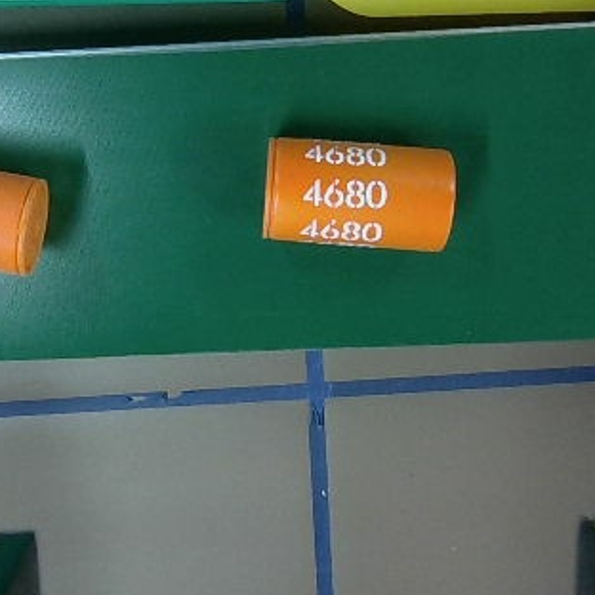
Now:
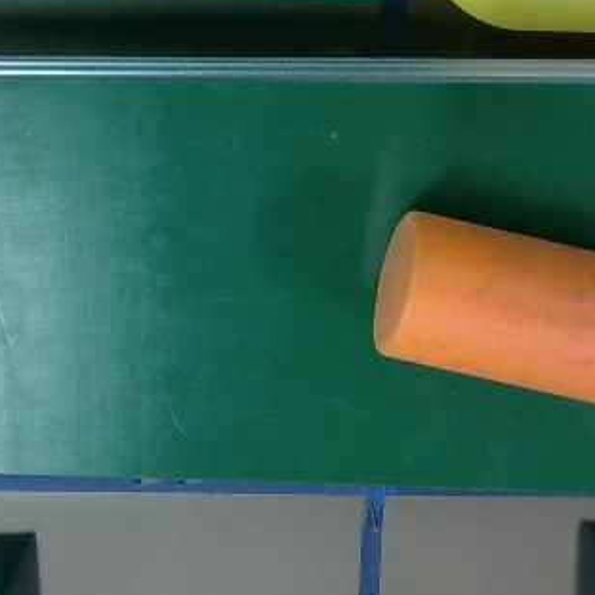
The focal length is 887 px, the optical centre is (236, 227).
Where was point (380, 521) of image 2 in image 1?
[322, 420]
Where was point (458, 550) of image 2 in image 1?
[386, 443]
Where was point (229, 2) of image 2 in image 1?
[178, 15]
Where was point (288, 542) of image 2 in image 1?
[251, 446]
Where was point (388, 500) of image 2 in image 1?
[327, 402]
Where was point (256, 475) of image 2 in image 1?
[212, 350]
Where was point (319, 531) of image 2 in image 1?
[274, 434]
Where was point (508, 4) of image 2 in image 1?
out of view
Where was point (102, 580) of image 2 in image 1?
[103, 491]
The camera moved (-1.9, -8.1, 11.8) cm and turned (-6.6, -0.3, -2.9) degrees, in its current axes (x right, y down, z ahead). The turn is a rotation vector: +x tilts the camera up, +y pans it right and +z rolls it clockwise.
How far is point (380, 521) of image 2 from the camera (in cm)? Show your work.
Same point in image 1: (322, 420)
Lens distortion: small
Corrected for the turn = (322, 420) rotated by (6.6, 0.3, 2.9) degrees = (318, 319)
Shift in y = 319 - 521 = -202 px
Pixels from centre = 319 - 227 = 92 px
Depth = (focal length * move down - pixels from centre * move ahead) / shift = (887 * (-8.1) - 92 * 11.8) / (-202) = (-7184.7 - 1085.6) / (-202) = -8270.3 / (-202) = 40.9 cm
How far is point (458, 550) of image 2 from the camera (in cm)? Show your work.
Same point in image 1: (386, 443)
Lens distortion: small
Corrected for the turn = (386, 443) rotated by (6.6, 0.3, 2.9) degrees = (379, 345)
Shift in y = 345 - 550 = -205 px
Pixels from centre = 345 - 227 = 118 px
Depth = (focal length * move down - pixels from centre * move ahead) / shift = (887 * (-8.1) - 118 * 11.8) / (-205) = (-7184.7 - 1392.4) / (-205) = -8577.1 / (-205) = 41.8 cm
